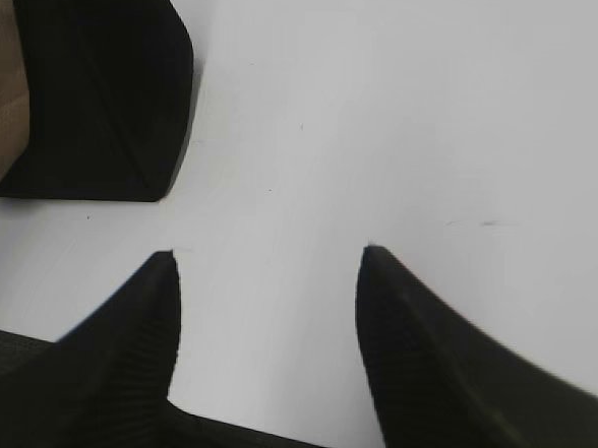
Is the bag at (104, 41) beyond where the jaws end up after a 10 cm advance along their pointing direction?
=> Yep
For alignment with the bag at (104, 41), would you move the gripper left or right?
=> left
